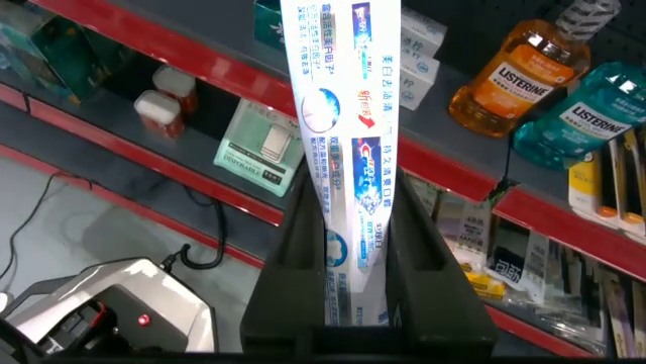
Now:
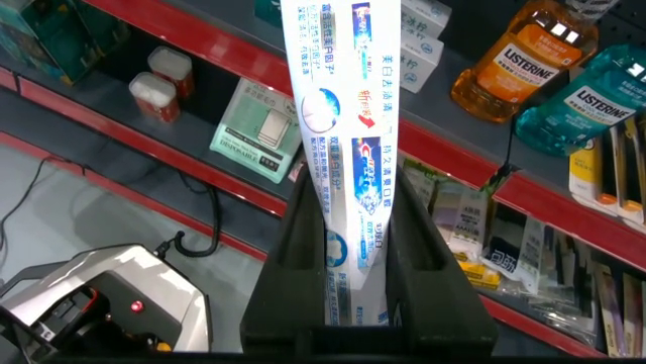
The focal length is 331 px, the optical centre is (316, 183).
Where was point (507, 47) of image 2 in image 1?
[501, 65]
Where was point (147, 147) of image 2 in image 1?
[153, 162]
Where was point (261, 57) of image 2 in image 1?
[260, 78]
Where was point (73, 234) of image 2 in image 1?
[81, 248]
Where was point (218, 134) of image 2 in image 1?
[222, 149]
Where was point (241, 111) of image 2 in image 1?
[244, 126]
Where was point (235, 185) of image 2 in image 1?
[239, 199]
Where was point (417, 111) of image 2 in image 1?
[415, 128]
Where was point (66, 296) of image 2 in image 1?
[74, 311]
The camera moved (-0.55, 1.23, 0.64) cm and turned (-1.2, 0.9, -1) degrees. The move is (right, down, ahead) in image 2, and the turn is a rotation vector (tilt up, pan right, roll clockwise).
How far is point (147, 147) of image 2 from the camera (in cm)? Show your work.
Match in image 1: (153, 162)
Lens distortion: small
With the camera's turn undone = (153, 162) rotated by (1.2, -0.9, 1) degrees = (147, 152)
Parallax in y = 152 - 147 = 5 px, too small to triangulate
Estimated depth ≈ 77.3 cm
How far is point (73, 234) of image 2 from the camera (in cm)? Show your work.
Match in image 1: (81, 248)
Lens distortion: small
With the camera's turn undone = (81, 248) rotated by (1.2, -0.9, 1) degrees = (73, 237)
Parallax in y = 237 - 234 = 3 px, too small to triangulate
Estimated depth ≈ 109.1 cm
